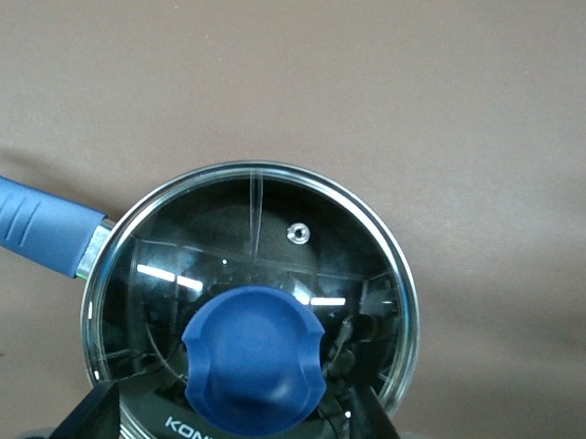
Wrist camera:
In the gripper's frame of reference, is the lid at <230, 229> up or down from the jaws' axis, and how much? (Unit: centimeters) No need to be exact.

7 cm up

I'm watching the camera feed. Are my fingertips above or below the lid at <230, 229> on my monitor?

below

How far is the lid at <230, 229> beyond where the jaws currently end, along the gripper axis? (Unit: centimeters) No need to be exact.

about 5 cm

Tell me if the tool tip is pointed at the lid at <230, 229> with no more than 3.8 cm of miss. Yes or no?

no

